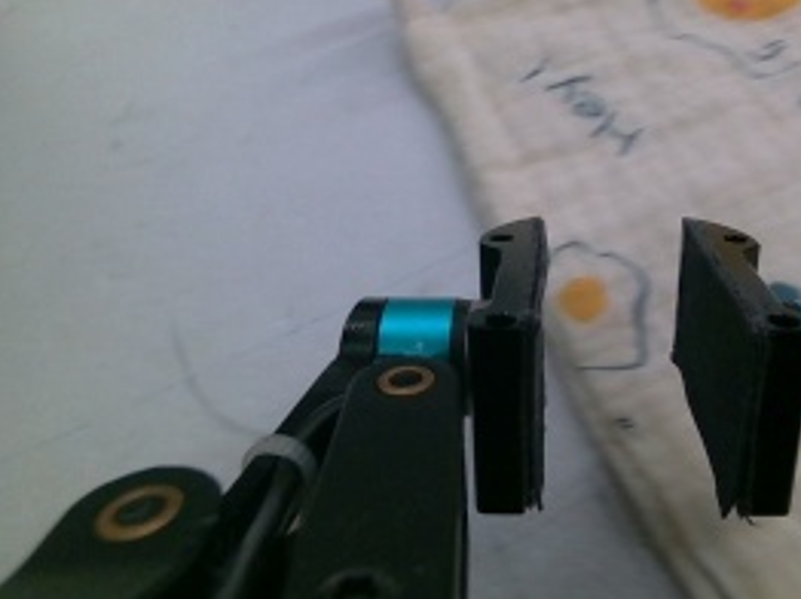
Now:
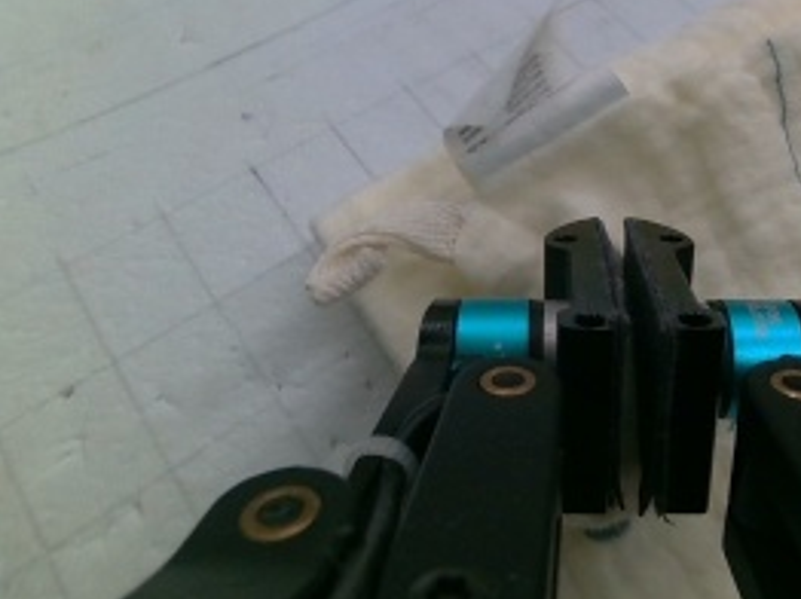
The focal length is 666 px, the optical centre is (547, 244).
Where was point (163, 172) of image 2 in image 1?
hidden
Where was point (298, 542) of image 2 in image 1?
on the gripper
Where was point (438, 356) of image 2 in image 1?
on the gripper
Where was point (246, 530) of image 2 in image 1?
on the gripper
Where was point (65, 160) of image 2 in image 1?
hidden
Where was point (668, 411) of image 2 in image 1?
on the gripper
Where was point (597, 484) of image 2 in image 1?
on the gripper
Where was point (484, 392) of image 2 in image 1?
on the gripper
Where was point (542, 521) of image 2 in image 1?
on the gripper
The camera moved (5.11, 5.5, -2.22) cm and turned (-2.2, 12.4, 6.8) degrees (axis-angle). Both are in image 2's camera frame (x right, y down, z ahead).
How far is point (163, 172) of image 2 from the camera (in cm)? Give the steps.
In image 1: hidden, so can't triangulate
Depth by eye ≈ 14.0 cm
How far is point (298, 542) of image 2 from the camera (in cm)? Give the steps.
In image 1: it moves with the camera, so can't triangulate
Depth by eye ≈ 5.3 cm
